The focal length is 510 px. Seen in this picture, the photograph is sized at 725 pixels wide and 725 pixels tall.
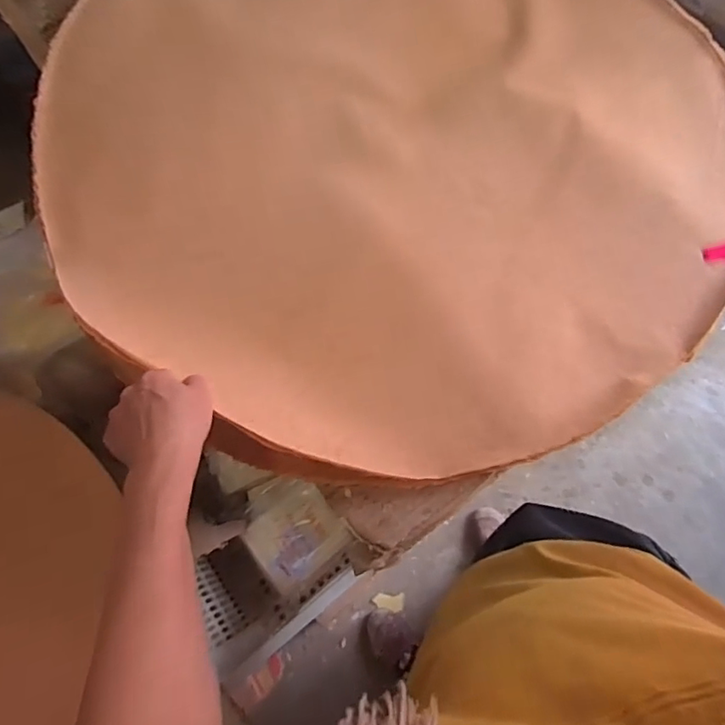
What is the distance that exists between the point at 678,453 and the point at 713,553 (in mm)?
241

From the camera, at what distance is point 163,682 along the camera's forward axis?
338 millimetres

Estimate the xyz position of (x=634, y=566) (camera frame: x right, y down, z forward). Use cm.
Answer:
(23.7, 17.2, 43.8)

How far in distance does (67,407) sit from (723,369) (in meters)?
1.612

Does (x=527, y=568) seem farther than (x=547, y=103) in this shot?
No

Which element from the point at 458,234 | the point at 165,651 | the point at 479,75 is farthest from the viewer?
the point at 479,75

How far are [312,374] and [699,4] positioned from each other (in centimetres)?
98.1

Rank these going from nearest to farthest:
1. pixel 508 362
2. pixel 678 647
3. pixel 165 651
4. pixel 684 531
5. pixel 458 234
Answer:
pixel 678 647 < pixel 165 651 < pixel 508 362 < pixel 458 234 < pixel 684 531

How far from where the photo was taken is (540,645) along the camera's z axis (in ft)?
1.113

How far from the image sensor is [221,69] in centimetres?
61.5

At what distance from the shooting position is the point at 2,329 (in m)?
1.039

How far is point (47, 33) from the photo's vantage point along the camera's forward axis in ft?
2.118

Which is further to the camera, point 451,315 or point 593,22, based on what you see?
point 593,22

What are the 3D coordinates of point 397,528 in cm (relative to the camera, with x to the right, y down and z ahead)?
(3.8, 15.4, 50.3)

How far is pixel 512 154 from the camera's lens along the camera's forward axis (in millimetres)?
586

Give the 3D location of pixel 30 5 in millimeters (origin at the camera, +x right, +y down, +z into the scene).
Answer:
(-419, -460, 649)

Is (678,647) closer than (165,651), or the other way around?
(678,647)

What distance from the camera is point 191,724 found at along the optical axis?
1.084 ft

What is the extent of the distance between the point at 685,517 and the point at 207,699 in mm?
1311

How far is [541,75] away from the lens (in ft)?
2.000

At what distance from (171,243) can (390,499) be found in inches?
14.69

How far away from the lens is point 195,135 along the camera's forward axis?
612 millimetres

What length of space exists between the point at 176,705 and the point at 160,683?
0.015 metres
